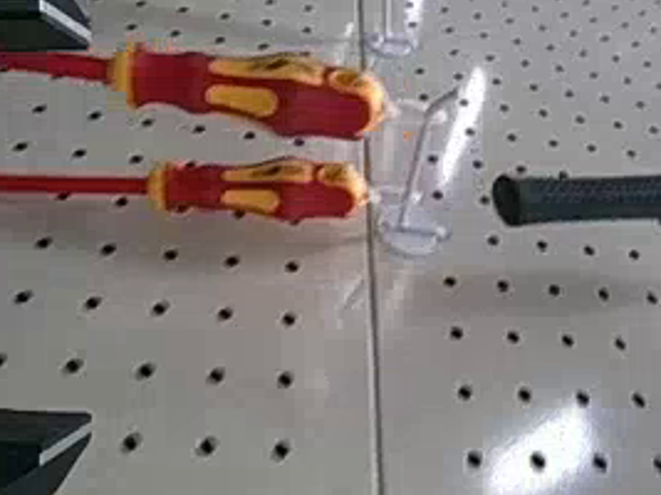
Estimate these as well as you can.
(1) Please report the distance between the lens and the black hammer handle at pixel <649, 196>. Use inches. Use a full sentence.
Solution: The depth at the black hammer handle at pixel <649, 196> is 8.9 in.
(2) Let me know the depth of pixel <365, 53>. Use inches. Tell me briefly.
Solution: The camera is separated from pixel <365, 53> by 15.2 in.
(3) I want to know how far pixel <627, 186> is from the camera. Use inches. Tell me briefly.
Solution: Along the camera's viewing axis, pixel <627, 186> is 9.0 in out.
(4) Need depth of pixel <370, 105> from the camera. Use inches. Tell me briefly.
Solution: The camera's distance to pixel <370, 105> comes out to 8.0 in.
